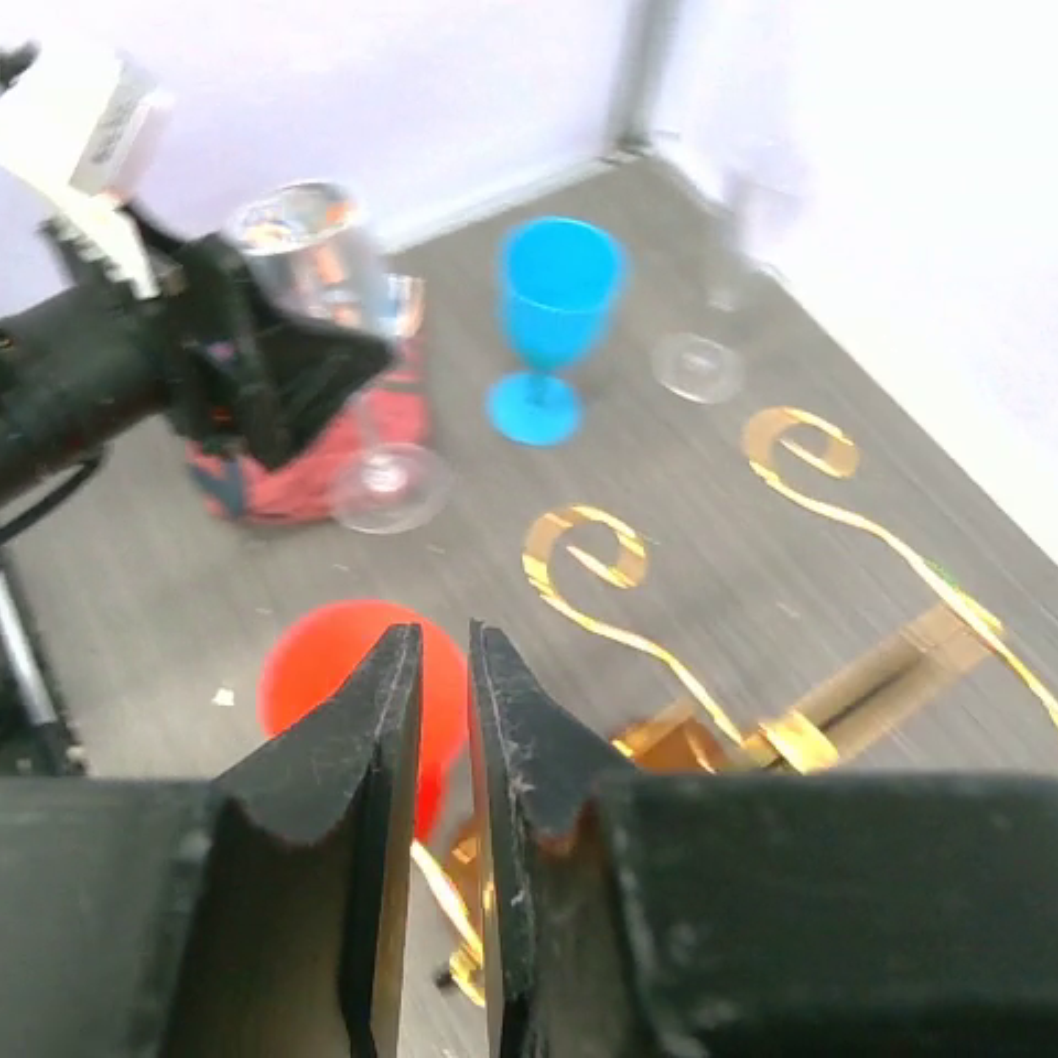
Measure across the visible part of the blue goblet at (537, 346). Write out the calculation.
Physical size: about 18.2 cm
Opposite edges: (508, 437), (578, 221)
Size in the image = sqrt((578 - 508)^2 + (437 - 221)^2) = 227 px
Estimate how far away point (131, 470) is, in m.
0.691
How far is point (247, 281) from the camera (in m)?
0.298
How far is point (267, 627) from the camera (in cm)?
63.0
